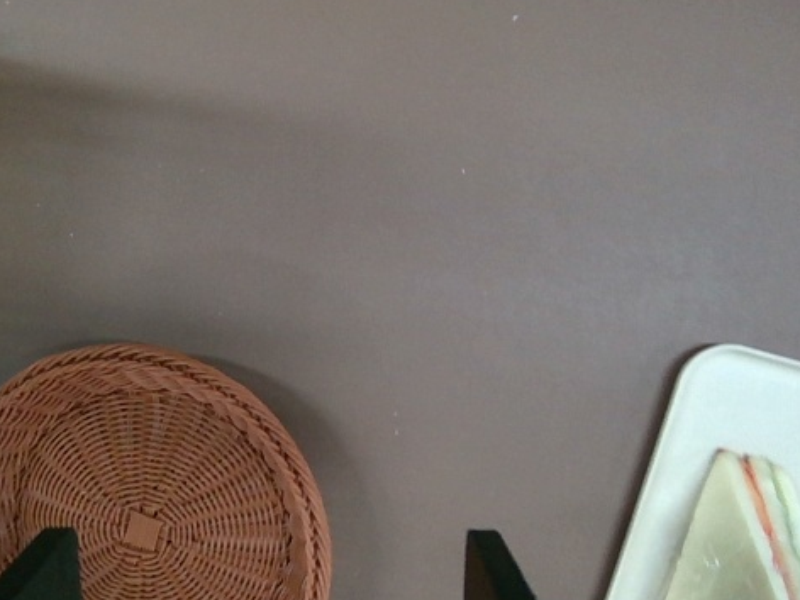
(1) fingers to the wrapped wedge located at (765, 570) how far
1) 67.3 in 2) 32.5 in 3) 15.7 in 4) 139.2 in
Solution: 3) 15.7 in
